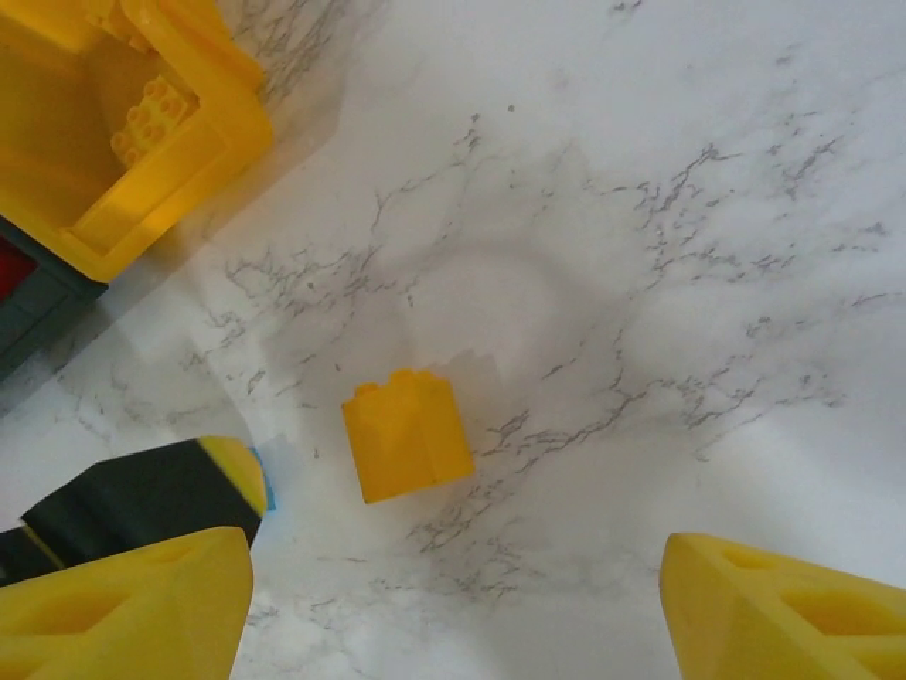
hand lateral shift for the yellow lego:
17 millimeters left
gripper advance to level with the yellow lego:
94 millimeters
